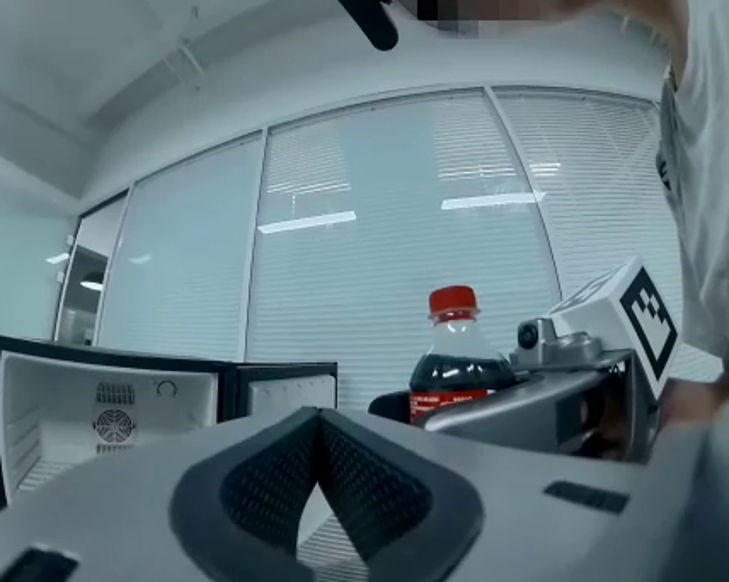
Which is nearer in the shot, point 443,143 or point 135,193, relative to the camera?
point 443,143

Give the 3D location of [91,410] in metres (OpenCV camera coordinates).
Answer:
(-0.577, 0.268, 0.336)

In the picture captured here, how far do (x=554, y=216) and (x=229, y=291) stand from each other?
1242mm

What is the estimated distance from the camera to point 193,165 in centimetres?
117.0

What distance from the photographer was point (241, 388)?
1.323ft

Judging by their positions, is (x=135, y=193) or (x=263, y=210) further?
(x=135, y=193)

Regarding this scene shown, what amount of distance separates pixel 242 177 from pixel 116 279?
38.05 inches

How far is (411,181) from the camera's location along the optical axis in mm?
932

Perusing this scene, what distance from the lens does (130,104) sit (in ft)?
4.71

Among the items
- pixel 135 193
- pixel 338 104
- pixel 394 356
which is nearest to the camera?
pixel 394 356

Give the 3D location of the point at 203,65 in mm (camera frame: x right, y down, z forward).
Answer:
(-1245, -1911, 1456)

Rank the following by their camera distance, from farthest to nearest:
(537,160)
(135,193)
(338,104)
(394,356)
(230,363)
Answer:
(135,193) → (338,104) → (537,160) → (394,356) → (230,363)

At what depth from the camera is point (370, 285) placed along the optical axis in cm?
85.4

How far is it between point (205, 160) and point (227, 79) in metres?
0.79

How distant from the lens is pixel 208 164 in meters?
1.15

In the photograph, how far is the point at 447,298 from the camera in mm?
152

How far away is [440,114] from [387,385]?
1.11 metres

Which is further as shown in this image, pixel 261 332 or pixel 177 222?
pixel 177 222

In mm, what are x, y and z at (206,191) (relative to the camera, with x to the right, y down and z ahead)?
(-777, -513, 1093)

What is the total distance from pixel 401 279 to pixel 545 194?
0.63m

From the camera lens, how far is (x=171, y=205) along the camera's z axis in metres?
1.12

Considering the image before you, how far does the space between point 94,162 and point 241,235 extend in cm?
227.2

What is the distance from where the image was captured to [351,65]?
115.5cm
